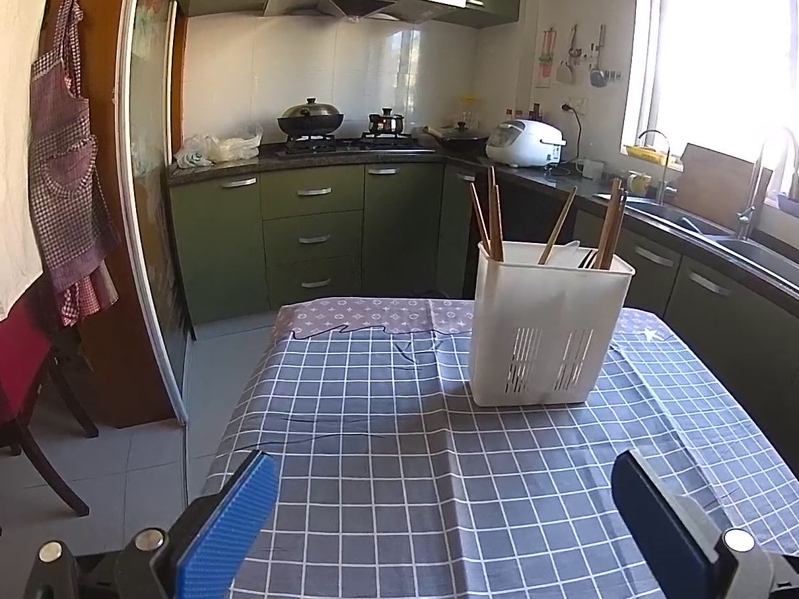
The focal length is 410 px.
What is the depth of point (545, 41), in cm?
167.6
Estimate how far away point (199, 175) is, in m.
1.330
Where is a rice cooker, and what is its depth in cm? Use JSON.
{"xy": [518, 140], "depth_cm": 149.9}
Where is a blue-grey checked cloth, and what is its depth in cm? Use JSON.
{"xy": [445, 579], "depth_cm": 24.8}
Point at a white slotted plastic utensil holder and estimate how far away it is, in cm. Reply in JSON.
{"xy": [544, 323], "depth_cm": 36.1}
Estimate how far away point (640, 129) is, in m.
1.493
